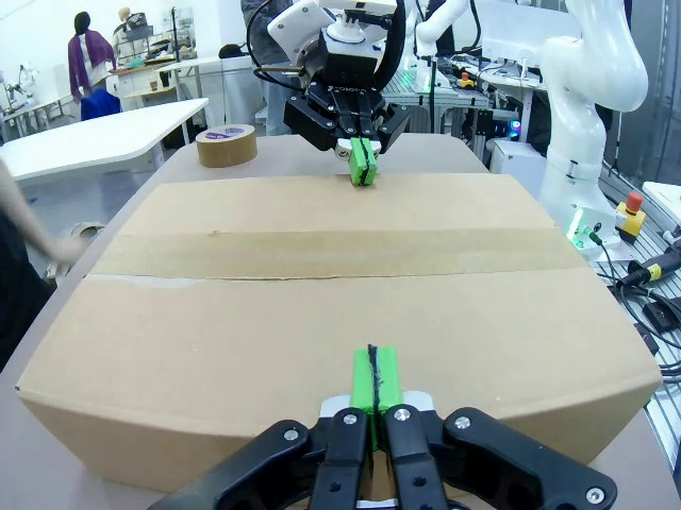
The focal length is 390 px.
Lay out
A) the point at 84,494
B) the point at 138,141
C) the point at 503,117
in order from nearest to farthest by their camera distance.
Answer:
1. the point at 84,494
2. the point at 138,141
3. the point at 503,117

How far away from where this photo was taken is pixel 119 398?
0.460 feet

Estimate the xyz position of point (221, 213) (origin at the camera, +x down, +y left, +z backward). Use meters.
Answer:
(-0.037, 0.082, -0.276)

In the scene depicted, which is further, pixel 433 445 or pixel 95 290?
pixel 95 290

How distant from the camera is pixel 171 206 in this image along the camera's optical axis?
288 mm

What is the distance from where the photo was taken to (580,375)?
146 millimetres

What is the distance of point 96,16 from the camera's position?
12.028 feet

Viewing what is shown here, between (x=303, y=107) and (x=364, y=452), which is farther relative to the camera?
(x=303, y=107)

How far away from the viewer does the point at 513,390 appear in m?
0.144

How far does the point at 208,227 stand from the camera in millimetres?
258

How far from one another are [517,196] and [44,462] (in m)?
0.427

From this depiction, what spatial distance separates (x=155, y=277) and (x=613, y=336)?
10.13 inches

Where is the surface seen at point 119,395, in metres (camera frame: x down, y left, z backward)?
(0.057, 0.091, -0.141)

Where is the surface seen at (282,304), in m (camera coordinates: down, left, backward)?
(0.021, 0.026, -0.192)

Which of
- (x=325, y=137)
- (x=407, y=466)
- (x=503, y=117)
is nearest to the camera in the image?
(x=407, y=466)

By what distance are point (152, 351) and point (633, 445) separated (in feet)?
1.167

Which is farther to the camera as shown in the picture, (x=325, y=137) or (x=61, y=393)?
(x=325, y=137)

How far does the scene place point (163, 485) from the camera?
17.6 cm

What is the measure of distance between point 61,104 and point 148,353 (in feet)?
19.126

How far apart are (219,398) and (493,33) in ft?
9.987

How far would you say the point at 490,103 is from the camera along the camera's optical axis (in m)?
2.228

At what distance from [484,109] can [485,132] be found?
0.492 feet

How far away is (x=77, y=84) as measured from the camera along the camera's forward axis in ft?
11.937
